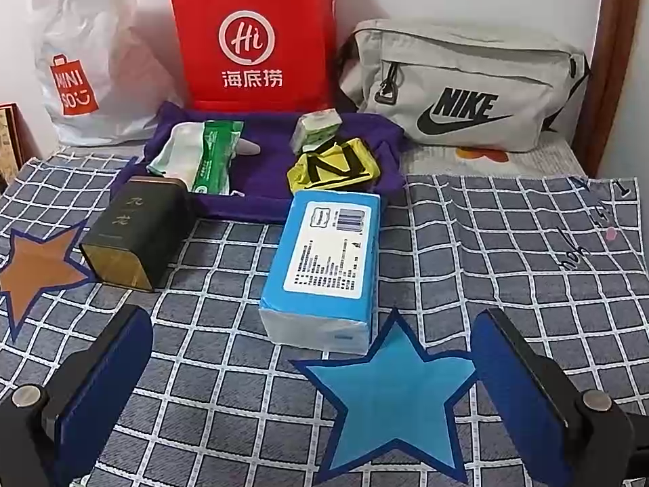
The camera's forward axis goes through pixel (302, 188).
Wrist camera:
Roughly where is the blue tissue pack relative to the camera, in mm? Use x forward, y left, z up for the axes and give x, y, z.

327, -4, -85

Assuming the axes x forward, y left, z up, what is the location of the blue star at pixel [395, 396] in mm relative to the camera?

306, -68, -163

